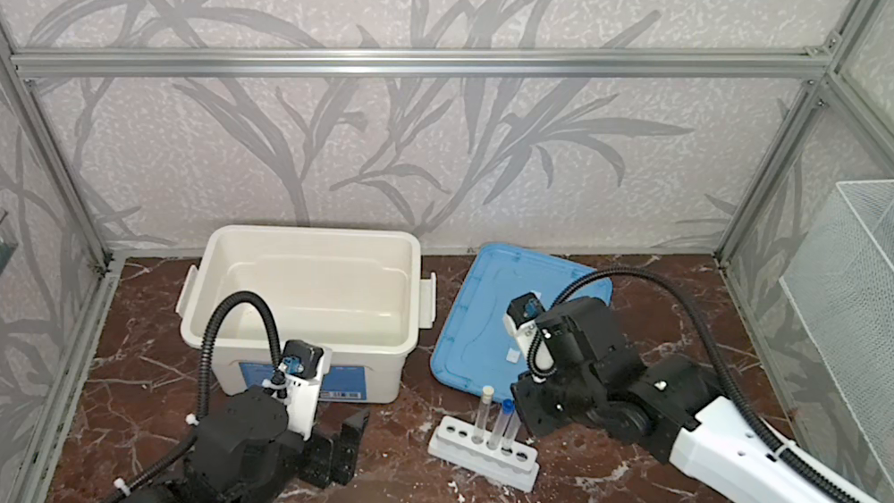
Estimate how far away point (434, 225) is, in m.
1.250
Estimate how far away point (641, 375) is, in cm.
56.4
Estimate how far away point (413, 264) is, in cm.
99.7
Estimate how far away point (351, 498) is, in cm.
94.4
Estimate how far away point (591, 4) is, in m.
0.932
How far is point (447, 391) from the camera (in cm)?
105.6
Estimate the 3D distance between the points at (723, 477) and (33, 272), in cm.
103.0
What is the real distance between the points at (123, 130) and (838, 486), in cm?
105.7
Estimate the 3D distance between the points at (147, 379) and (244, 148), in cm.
41.7
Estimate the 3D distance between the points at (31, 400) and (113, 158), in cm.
42.4
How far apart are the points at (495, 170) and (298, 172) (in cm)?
34.8
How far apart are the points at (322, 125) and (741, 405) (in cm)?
77.9
